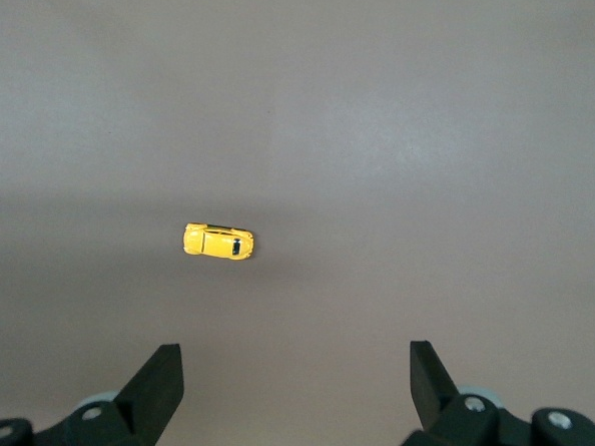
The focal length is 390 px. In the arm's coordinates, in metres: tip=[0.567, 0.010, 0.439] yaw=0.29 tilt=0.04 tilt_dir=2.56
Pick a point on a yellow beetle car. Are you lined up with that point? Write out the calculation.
Yellow beetle car: pixel (207, 240)
Spot straight below the gripper: (320, 220)
Error right in the image ≈ -0.164 m
Error up in the image ≈ -0.022 m
Image right, in the arm's axes = (cos(yaw), sin(yaw)) = (cos(0.29), sin(0.29)) = (0.958, 0.286)
Image up, in the arm's axes = (-sin(yaw), cos(yaw)) = (-0.286, 0.958)
Move = error right × image right + error up × image up = -0.164 × (0.958, 0.286) + (-0.022) × (-0.286, 0.958) = (-0.151, -0.068) m
New position = tip + move = (0.567, 0.010) + (-0.151, -0.068) = (0.416, -0.058) m
Distance to move = √((-0.151)² + (-0.068)²) = 0.166 m
Lined up (within 0.02 m)? 0.166 ≥ 0.02, so no
